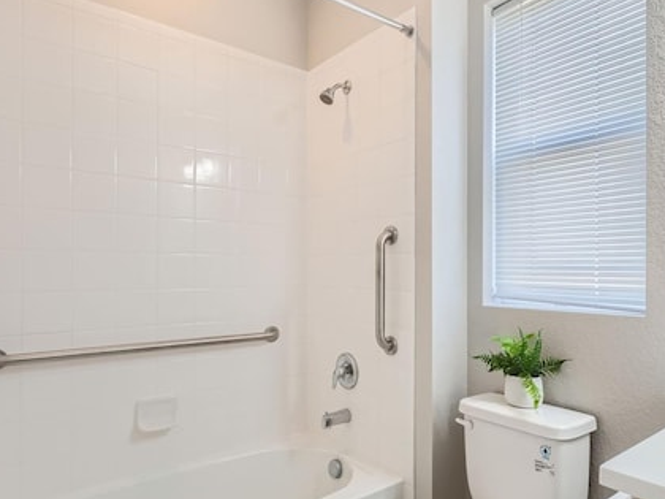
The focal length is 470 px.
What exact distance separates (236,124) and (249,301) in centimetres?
81

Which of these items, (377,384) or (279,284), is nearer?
(377,384)

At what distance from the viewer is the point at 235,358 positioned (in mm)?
2132

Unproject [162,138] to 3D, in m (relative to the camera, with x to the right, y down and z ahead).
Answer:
(-0.69, -0.45, 1.97)

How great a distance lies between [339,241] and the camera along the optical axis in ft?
7.00

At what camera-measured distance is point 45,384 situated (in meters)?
1.72

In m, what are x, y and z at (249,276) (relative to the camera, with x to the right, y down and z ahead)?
(-0.38, 0.13, 2.18)

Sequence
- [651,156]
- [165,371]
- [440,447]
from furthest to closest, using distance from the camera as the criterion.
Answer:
[165,371], [440,447], [651,156]

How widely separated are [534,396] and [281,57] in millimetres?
1878

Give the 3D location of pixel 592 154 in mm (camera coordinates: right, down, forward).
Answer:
(860, -312, 1502)

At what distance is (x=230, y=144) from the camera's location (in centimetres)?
214

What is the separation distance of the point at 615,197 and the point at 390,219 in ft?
2.57

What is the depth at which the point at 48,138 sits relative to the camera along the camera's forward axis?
5.73ft

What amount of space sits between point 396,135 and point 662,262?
1.01m

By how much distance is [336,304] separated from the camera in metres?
2.14

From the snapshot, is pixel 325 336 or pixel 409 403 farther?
pixel 325 336

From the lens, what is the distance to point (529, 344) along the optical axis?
153 cm

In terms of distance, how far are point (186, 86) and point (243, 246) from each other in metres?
0.72

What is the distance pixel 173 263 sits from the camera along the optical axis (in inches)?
78.1

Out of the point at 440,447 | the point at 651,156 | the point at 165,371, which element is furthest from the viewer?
the point at 165,371

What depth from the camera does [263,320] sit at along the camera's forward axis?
2217 mm

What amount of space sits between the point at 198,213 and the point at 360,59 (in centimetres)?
96

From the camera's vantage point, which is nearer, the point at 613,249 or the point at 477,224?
the point at 613,249
